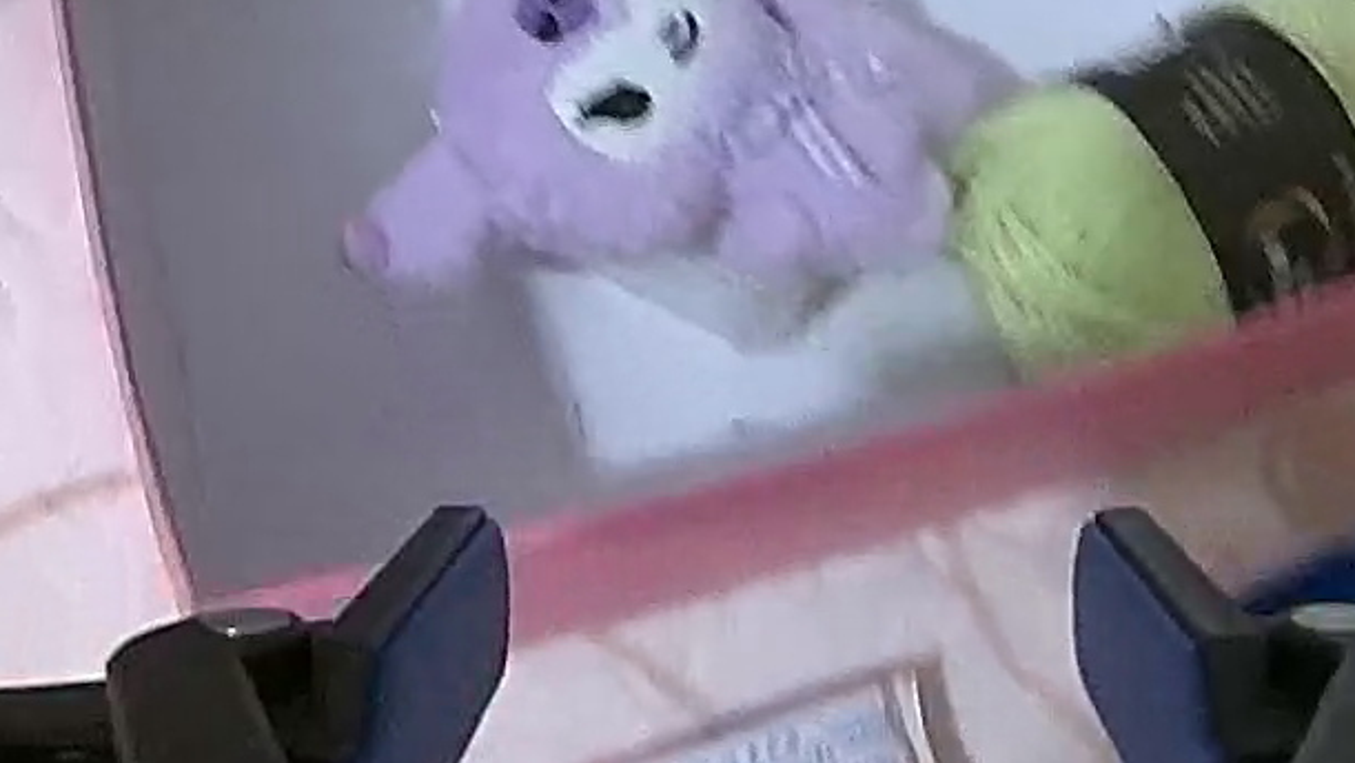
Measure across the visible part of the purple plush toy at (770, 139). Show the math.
Actual size ≈ 10.1 cm
Edge pixels: (451, 18), (947, 207)
Size in the image = √((947 - 451)² + (207 - 18)²) = 531 px
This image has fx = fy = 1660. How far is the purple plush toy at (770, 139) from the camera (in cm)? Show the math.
Distance = focal length · actual size / size in the image = 1660 · 10.1 / 531 = 31.6 cm
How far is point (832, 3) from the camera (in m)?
0.33
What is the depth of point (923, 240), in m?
0.32
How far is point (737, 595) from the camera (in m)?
0.33
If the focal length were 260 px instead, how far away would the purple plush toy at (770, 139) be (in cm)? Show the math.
Distance = focal length · actual size / size in the image = 260 · 10.1 / 531 = 4.9 cm
